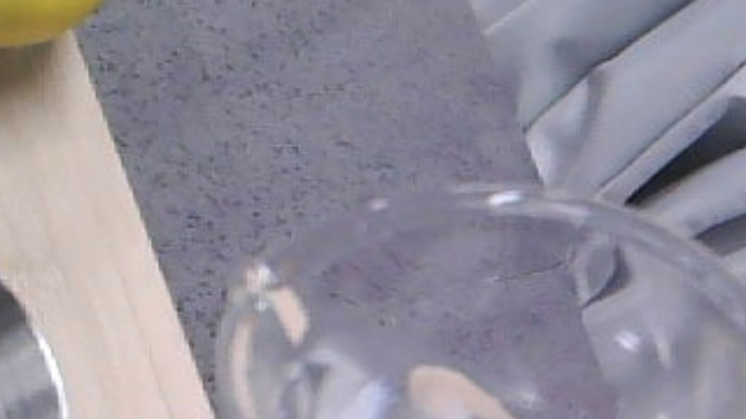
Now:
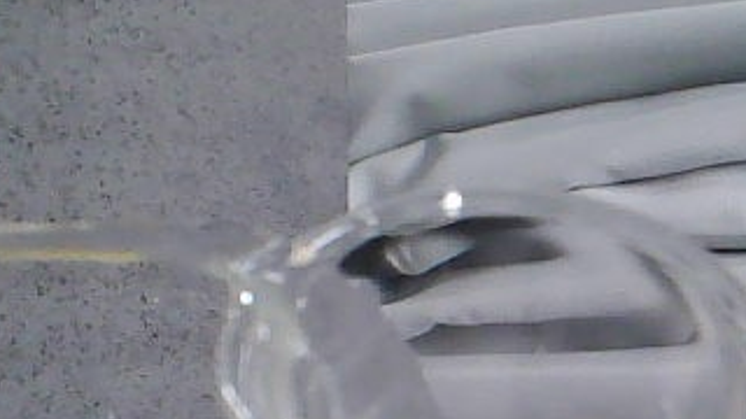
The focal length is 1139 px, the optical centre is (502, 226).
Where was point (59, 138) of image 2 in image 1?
[233, 207]
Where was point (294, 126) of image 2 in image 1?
[455, 116]
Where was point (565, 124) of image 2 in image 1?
[712, 5]
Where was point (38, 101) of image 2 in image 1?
[201, 182]
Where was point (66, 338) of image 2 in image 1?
hidden
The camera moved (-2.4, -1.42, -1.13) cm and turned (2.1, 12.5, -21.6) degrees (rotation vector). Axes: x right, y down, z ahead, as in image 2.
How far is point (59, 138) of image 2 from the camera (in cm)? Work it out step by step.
In image 1: (233, 207)
Lens distortion: small
Corrected for the turn = (233, 207) rotated by (-2.1, -12.5, 21.6) degrees = (-21, 94)
Parallax in x = -21 - 59 = -80 px
Pixels from centre = -21 - 502 = -523 px
Depth = (focal length * move right - pixels from centre * move ahead) / parallax = (1139 * (-2.4) - (-523) * (-1.13)) / (-80) = (-2733.6 - 590.99) / (-80) = -3324.59 / (-80) = 41.6 cm
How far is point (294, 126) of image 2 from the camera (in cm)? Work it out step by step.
In image 1: (455, 116)
Lens distortion: small
Corrected for the turn = (455, 116) rotated by (-2.1, -12.5, 21.6) degrees = (244, 98)
Parallax in x = 244 - 294 = -50 px
Pixels from centre = 244 - 502 = -258 px
Depth = (focal length * move right - pixels from centre * move ahead) / parallax = (1139 * (-2.4) - (-258) * (-1.13)) / (-50) = (-2733.6 - 291.54) / (-50) = -3025.14 / (-50) = 60.5 cm
